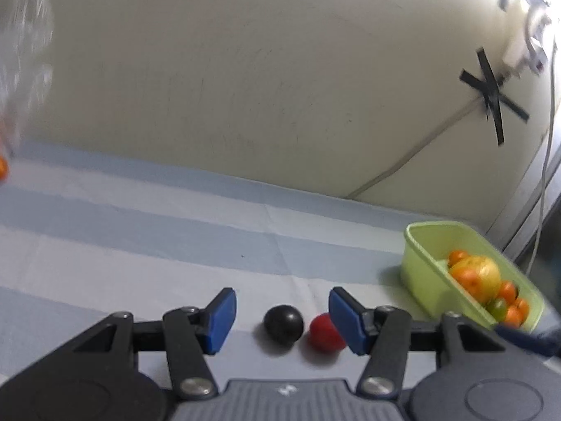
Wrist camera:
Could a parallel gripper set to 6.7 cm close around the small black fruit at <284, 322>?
Yes
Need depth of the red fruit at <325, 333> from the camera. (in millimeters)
The red fruit at <325, 333> sits about 193 mm away.
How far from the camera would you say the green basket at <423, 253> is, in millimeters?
Approximately 263 mm.
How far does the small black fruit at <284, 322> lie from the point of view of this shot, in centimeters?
About 19.0 cm.
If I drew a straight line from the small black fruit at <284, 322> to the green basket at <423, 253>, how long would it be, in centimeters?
It's about 15.2 cm.
